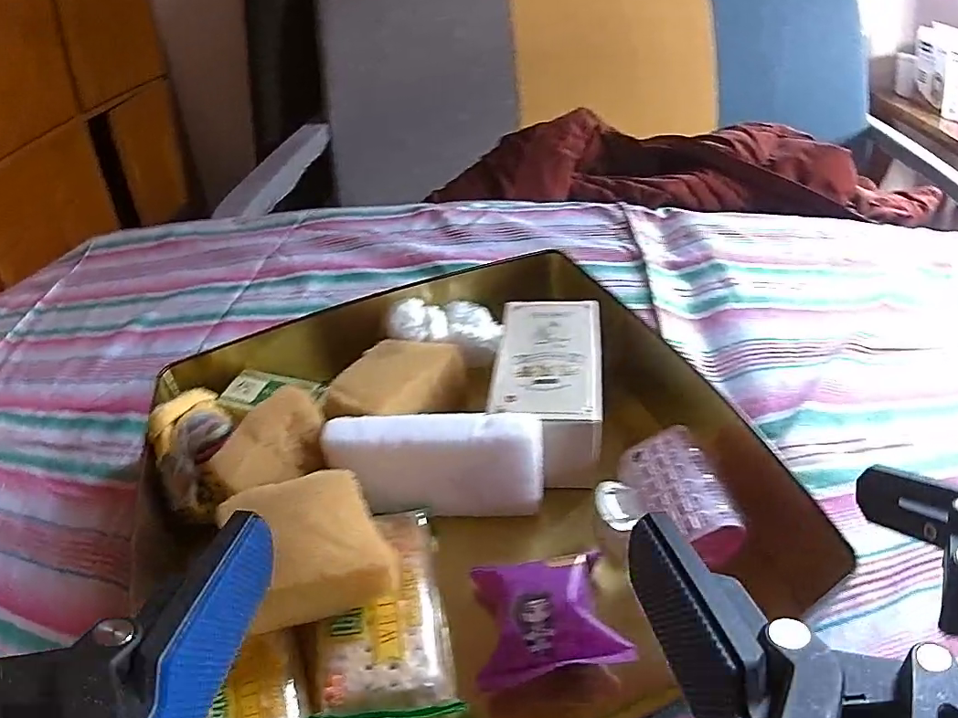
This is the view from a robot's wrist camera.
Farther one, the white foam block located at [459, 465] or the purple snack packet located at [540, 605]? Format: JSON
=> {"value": "white foam block"}
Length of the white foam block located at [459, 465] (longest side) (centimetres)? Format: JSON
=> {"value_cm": 9.6}
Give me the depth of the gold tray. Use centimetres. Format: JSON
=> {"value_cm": 19.7}
